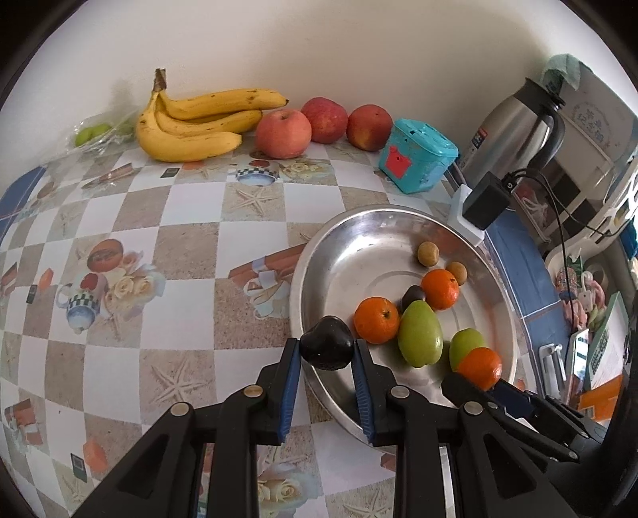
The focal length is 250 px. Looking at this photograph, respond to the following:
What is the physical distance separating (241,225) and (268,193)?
0.05m

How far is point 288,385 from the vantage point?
83mm

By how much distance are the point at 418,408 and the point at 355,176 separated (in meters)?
0.30

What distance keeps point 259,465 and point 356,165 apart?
1.176 feet

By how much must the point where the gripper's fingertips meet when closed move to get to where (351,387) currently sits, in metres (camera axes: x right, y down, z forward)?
(0.022, 0.047, 0.044)

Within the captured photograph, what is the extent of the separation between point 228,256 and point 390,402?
18.3 centimetres

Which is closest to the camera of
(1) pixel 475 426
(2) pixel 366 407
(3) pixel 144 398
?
(1) pixel 475 426

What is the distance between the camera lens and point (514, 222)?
0.38 m

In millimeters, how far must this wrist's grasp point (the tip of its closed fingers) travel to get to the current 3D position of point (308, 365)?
27

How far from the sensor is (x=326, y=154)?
0.32 meters

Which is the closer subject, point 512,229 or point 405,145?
point 405,145

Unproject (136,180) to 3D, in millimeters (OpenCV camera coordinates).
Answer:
(-238, -127, 226)

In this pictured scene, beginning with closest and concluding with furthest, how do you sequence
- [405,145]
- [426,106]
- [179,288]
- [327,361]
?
[327,361] < [179,288] < [405,145] < [426,106]

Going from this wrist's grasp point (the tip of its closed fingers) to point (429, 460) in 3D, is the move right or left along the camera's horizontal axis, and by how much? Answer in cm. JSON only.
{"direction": "right", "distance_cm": 2.7}

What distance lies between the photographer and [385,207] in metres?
0.23

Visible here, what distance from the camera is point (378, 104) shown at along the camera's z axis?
35.7 cm

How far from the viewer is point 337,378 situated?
0.17m

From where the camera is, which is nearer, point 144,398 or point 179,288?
point 144,398

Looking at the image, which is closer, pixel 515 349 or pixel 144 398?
pixel 144 398

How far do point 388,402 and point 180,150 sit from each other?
329 millimetres

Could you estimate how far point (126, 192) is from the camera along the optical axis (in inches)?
8.45

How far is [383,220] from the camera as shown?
9.43 inches

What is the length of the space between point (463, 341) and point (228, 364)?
19.6 cm

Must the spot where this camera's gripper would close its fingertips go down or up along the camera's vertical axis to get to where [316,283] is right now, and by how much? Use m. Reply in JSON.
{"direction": "up", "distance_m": 0.033}

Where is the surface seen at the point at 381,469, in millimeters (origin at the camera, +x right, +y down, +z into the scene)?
(45, 148, 146)

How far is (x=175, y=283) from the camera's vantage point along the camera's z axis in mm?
184

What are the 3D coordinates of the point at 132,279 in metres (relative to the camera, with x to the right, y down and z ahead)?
(-0.175, -0.001, 0.175)
